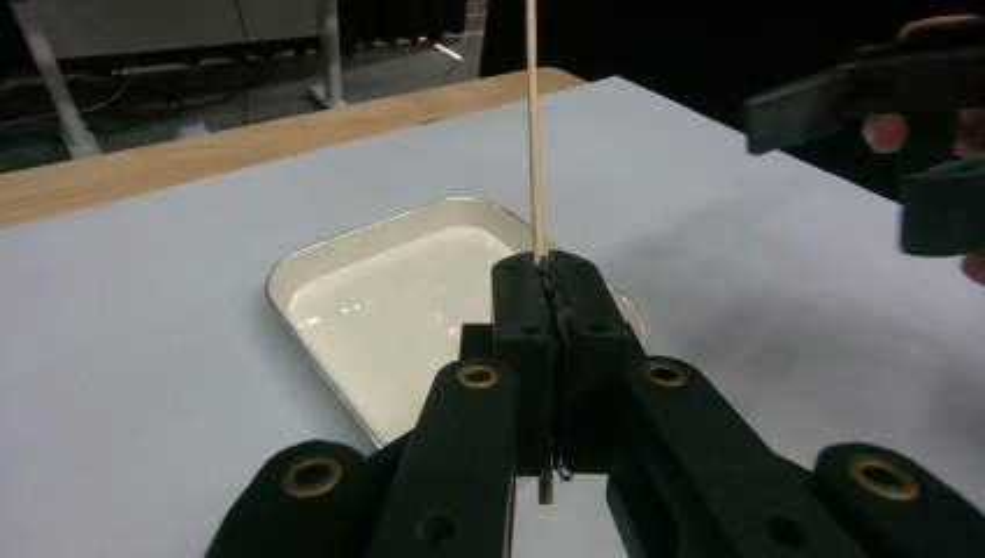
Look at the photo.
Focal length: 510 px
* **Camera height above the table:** 19 cm
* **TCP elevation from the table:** 11 cm
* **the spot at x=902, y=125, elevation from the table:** 13 cm
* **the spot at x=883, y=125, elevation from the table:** 13 cm
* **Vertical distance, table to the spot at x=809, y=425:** 0 cm
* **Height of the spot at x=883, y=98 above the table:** 14 cm
